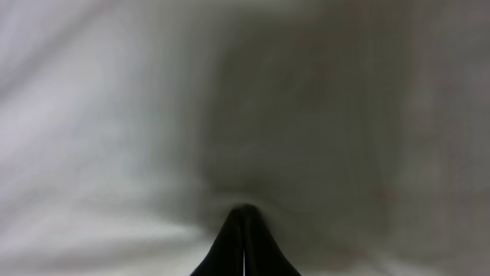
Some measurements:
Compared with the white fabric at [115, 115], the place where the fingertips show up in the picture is lower.
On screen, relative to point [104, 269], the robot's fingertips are higher.
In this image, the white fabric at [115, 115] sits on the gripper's left.
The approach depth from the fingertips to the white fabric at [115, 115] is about 0.027 m.
